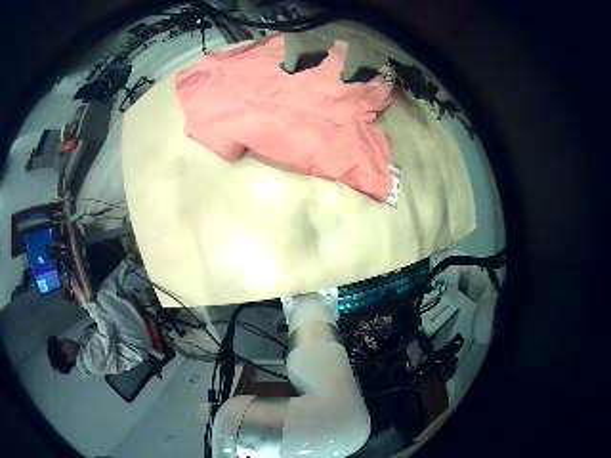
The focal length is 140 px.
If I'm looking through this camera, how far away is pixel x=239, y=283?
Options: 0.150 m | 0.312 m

0.312 m

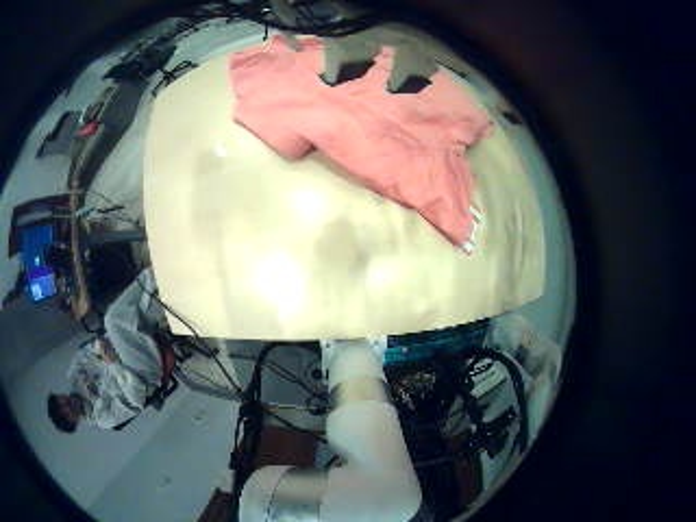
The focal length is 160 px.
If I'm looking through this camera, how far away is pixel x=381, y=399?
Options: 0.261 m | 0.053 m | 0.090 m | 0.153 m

0.153 m

